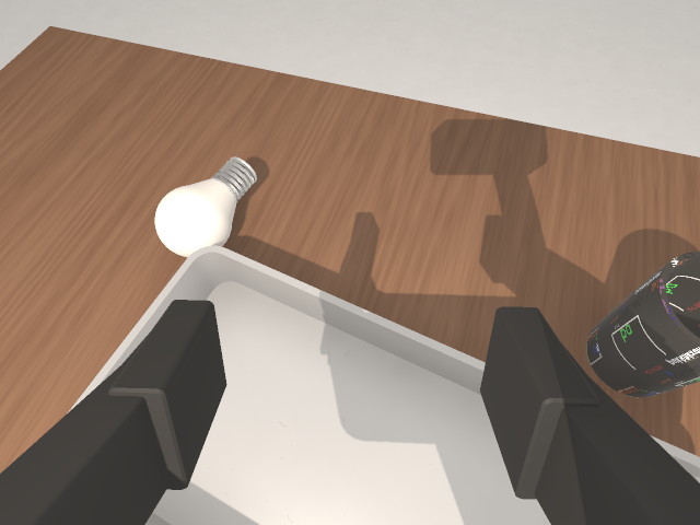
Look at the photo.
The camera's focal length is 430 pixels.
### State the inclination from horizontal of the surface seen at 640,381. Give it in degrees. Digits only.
88

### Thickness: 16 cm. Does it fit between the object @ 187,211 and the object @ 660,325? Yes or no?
Yes.

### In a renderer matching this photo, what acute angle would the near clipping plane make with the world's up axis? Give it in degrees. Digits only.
60

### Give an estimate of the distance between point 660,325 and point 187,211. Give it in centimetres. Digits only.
28

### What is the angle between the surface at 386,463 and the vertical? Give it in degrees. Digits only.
90

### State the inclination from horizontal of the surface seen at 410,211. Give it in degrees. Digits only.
0

